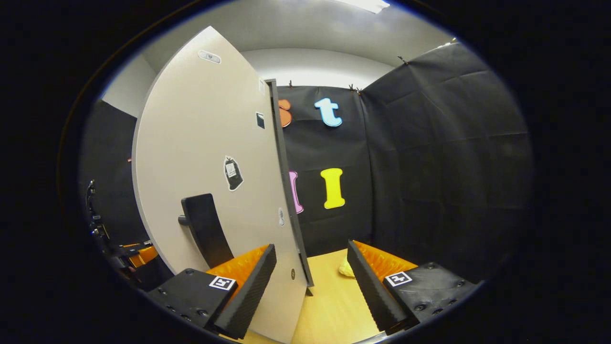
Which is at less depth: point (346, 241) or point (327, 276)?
Point (327, 276).
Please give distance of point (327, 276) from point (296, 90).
1.473 m.
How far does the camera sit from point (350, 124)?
1.155 m.
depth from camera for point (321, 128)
1.098 m.
